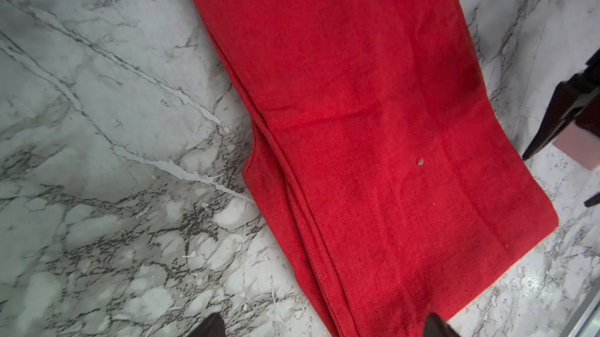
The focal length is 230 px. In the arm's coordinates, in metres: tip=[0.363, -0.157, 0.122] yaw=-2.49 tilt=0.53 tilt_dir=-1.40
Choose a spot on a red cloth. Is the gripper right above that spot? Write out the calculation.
Red cloth: at (404, 204)
Spot straight below the gripper: (287, 258)
Error right in the image: about 0.111 m
Error up in the image: about 0.039 m
Image right, in the arm's axes = (cos(yaw), sin(yaw)) = (cos(-2.49), sin(-2.49)) = (-0.795, -0.606)
Image up, in the arm's axes = (-sin(yaw), cos(yaw)) = (0.606, -0.795)
Move = error right * image right + error up * image up = 0.111 * (-0.795, -0.606) + 0.039 * (0.606, -0.795) = (-0.065, -0.098) m
Target = tip + move = (0.363, -0.157) + (-0.065, -0.098) = (0.298, -0.255) m
Length of the move = sqrt((-0.065)^2 + (-0.098)^2) = 0.118 m
Lined up (within 0.02 m)? 0.118 >= 0.02, so no
